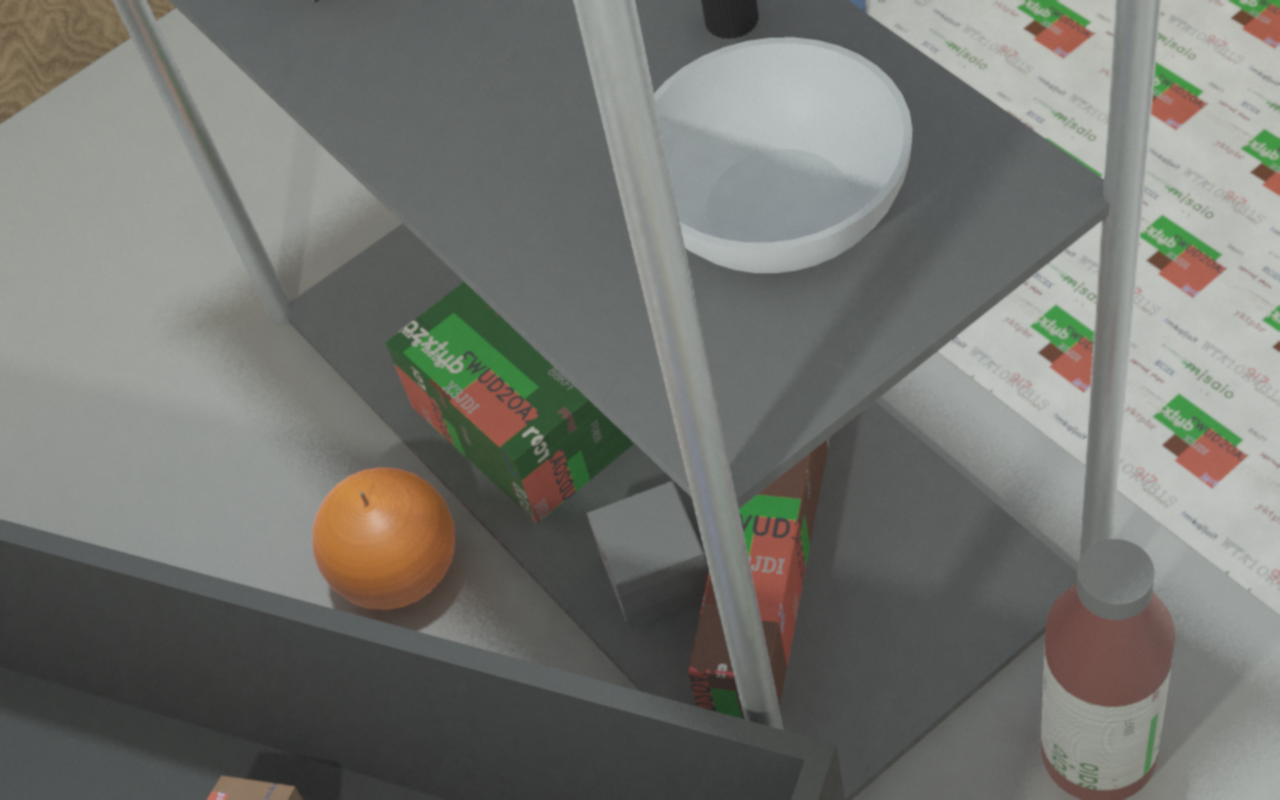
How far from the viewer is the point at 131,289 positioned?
118.1cm

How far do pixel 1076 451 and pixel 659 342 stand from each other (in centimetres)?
158.9

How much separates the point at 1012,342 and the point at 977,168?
58.32 inches

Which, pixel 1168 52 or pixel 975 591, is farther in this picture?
pixel 1168 52

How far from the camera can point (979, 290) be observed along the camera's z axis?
715mm

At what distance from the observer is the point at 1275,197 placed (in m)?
2.26

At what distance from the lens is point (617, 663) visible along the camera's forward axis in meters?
0.98

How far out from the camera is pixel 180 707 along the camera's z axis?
98.7 centimetres

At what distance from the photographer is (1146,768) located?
896 mm

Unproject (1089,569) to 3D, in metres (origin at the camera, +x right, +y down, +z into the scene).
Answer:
(0.180, 0.068, 0.793)

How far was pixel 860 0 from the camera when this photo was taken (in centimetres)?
247.2

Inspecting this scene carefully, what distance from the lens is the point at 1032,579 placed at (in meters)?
0.97

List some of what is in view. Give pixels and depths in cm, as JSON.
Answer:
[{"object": "bottle", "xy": [1106, 675], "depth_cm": 81.4}, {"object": "bowl", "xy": [782, 151], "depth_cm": 76.1}]

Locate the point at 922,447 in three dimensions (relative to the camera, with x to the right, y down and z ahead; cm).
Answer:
(14.6, 2.5, 102.8)

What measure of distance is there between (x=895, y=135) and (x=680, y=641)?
1.133ft

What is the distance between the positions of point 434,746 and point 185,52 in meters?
0.58

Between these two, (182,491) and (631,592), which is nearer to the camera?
(631,592)
